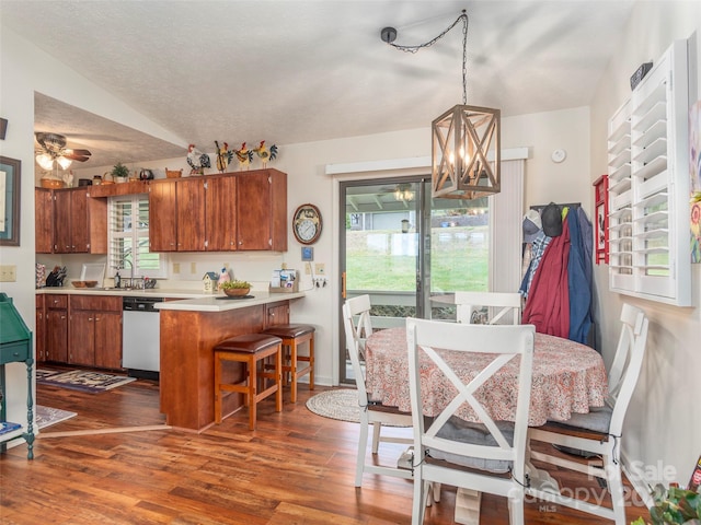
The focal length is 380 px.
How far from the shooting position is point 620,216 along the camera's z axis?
7.61 feet

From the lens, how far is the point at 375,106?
3.35 m

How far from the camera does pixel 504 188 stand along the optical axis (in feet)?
10.7

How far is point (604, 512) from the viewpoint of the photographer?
5.46ft

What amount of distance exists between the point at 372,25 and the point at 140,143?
2875 millimetres

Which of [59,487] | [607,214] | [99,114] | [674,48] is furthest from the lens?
[99,114]

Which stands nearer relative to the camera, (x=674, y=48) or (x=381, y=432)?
(x=674, y=48)

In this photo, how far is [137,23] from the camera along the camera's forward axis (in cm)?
258

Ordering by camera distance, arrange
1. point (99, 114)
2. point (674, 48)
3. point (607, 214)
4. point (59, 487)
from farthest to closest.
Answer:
1. point (99, 114)
2. point (607, 214)
3. point (59, 487)
4. point (674, 48)

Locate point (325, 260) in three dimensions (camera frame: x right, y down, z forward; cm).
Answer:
(-25, -2, 397)

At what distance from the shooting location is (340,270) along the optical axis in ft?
12.9

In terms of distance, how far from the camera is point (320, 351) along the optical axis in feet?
13.1

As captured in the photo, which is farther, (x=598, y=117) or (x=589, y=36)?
(x=598, y=117)

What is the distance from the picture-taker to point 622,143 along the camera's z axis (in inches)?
86.2

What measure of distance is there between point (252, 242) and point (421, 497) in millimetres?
2931

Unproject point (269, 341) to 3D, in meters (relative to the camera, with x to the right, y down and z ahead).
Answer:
(-0.65, 0.64, 3.08)

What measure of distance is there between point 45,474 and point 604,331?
3.71 metres

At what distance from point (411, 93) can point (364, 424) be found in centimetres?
254

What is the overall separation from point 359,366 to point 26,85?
3.02m

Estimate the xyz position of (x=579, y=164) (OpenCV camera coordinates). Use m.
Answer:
(1.88, -0.80, 3.14)

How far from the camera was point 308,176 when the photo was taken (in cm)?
404

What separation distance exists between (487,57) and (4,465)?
13.3 feet

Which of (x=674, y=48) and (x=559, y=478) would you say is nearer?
(x=674, y=48)
